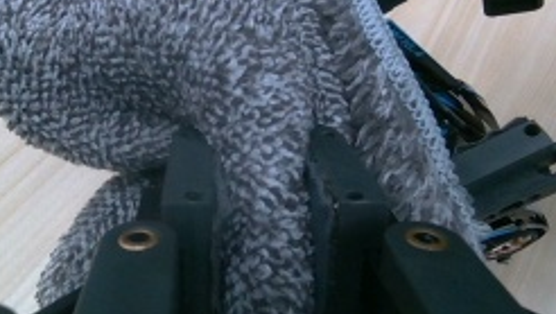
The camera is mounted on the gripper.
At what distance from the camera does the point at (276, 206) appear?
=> 0.086 m
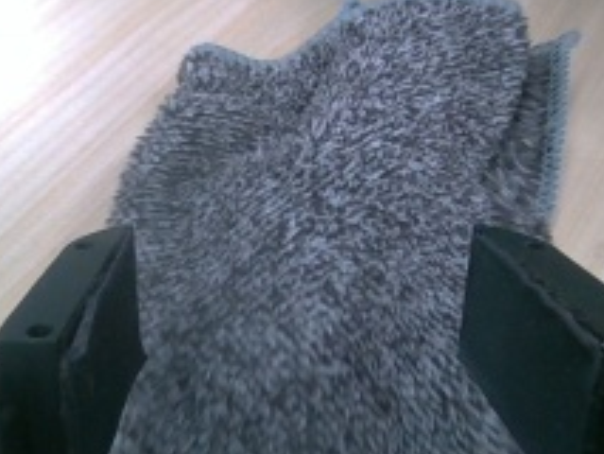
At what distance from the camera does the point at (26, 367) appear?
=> 0.064 m
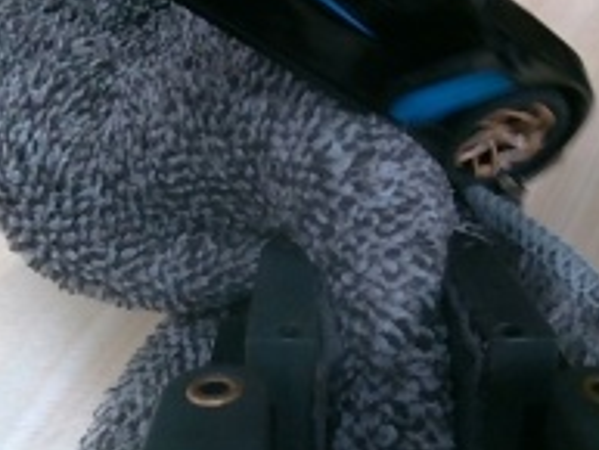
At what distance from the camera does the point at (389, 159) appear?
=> 0.082 m
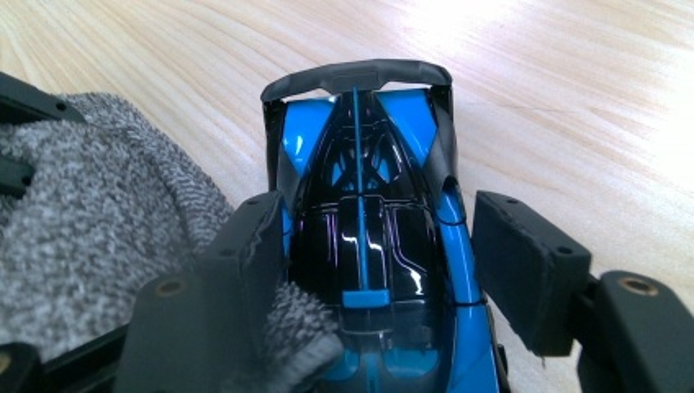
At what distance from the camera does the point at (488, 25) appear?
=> 0.187 m
